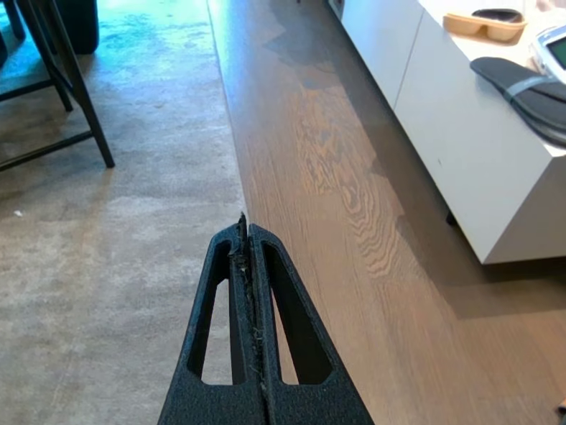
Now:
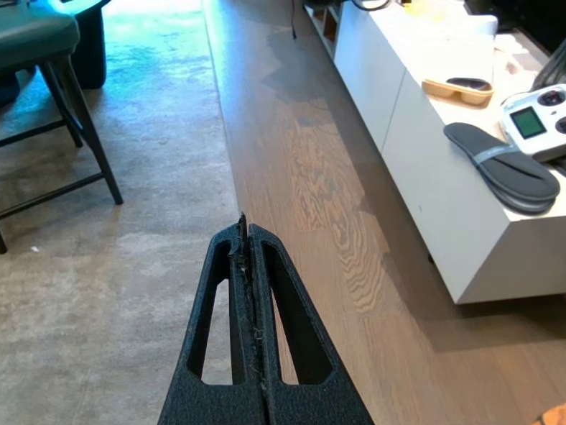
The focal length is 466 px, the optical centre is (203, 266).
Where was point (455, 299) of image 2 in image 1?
[482, 259]
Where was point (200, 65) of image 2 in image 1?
[199, 30]
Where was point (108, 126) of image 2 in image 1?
[101, 90]
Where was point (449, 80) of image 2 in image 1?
[475, 13]
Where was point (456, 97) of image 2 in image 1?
[482, 33]
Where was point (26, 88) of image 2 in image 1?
[15, 54]
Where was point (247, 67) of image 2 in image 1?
[248, 32]
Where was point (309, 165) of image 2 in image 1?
[315, 127]
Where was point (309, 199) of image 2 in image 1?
[316, 161]
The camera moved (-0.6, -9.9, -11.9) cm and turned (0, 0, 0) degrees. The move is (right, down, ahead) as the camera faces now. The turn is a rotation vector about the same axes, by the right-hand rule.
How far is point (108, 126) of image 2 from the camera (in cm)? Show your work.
Same point in image 1: (101, 90)
Lens distortion: small
With the camera's turn undone = (101, 90) rotated by (0, 0, 0) degrees = (101, 90)
Shift in y = 90 − 126 = -36 px
Pixels from centre = 90 − 266 = -176 px
Depth = (focal length × move down − pixels from centre × move ahead) / shift = (466 × (-9.9) − (-176) × (-11.9)) / (-36) = (-4613.4 − 2094.4) / (-36) = -6707.8 / (-36) = 186.3 cm
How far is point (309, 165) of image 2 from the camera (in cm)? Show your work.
Same point in image 1: (315, 127)
Lens distortion: small
With the camera's turn undone = (315, 127) rotated by (0, 0, 0) degrees = (315, 127)
Shift in y = 127 − 165 = -38 px
Pixels from centre = 127 − 266 = -139 px
Depth = (focal length × move down − pixels from centre × move ahead) / shift = (466 × (-9.9) − (-139) × (-11.9)) / (-38) = (-4613.4 − 1654.1) / (-38) = -6267.5 / (-38) = 164.9 cm
